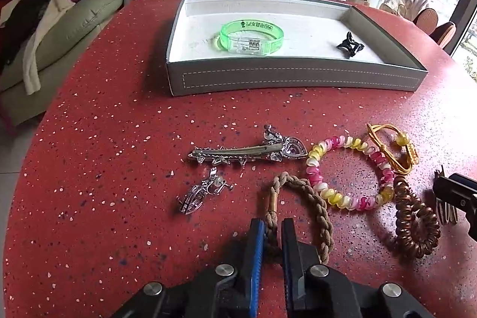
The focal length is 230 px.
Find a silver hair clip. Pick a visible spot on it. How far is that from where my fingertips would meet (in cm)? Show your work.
Where the fingertips would meet: pixel (272, 226), depth ≈ 13.1 cm
Silver hair clip: pixel (210, 186), depth ≈ 13.4 cm
Forward = object depth − fingertip depth = 13.4 − 13.1 = 0.3 cm
Right of the fingertips ≈ -3.7 cm
Down from the fingertips ≈ -2.3 cm
Distance = √(forward² + right² + down²) = √(0.3² + (-3.7)² + (-2.3)²) = 4.4 cm
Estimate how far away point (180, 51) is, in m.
0.22
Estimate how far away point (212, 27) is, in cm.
26.2
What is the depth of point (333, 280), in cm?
7.0
